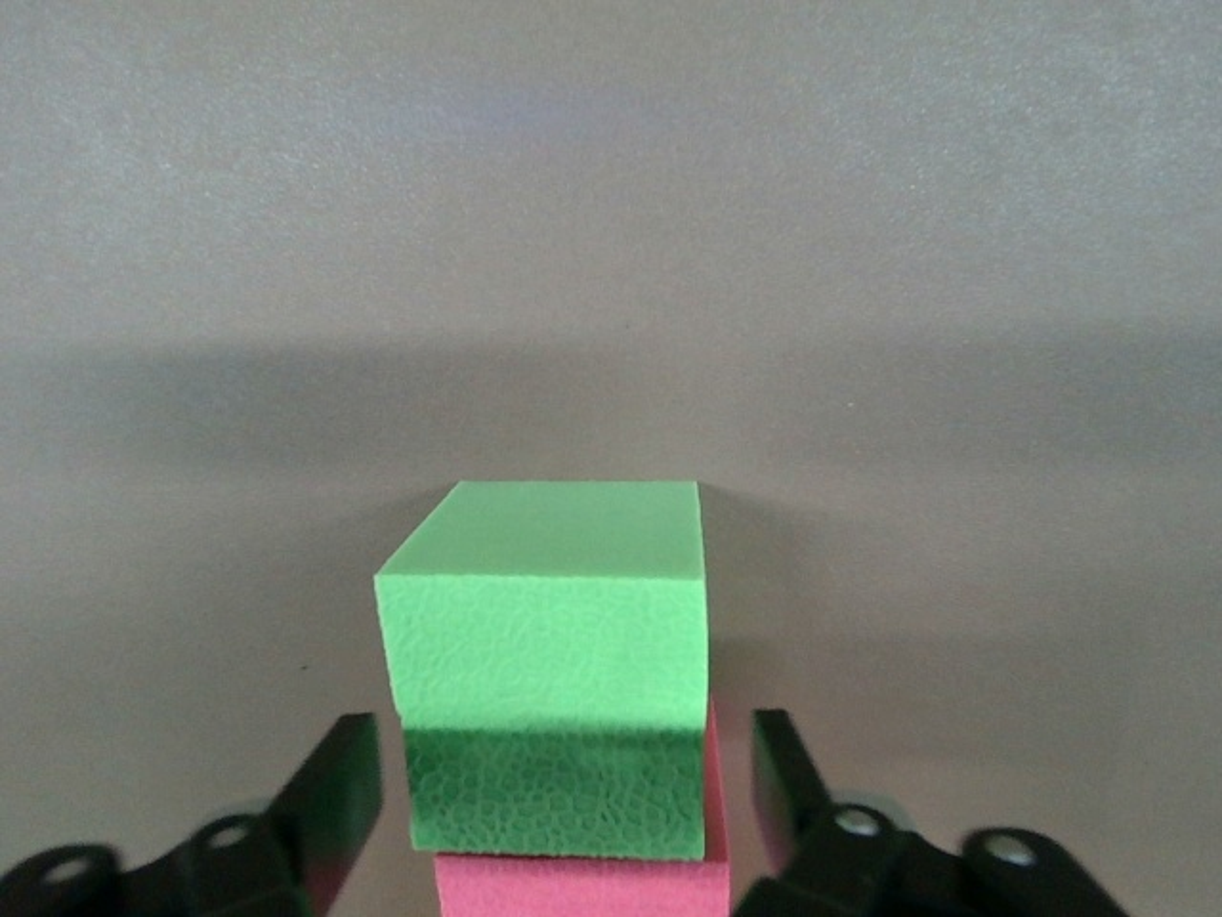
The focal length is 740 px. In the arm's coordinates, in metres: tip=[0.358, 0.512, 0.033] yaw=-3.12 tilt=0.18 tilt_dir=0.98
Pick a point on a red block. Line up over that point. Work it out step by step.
Red block: pixel (583, 885)
Spot straight below the gripper: (566, 730)
Gap right in the picture ≈ 0.008 m
Gap up in the picture ≈ -0.014 m
Picture right, in the arm's axes = (cos(yaw), sin(yaw)) = (cos(-3.12), sin(-3.12)) = (-1.000, -0.022)
Picture up, in the arm's axes = (-sin(yaw), cos(yaw)) = (0.022, -1.000)
Move = gap right × picture right + gap up × picture up = 0.008 × (-1.000, -0.022) + (-0.014) × (0.022, -1.000) = (-0.008, 0.014) m
Goal = tip + move = (0.358, 0.512) + (-0.008, 0.014) = (0.350, 0.526) m
Length of the move = √((-0.008)² + 0.014²) = 0.016 m
Lined up to begin with (within 0.02 m)? 0.016 < 0.02, so yes
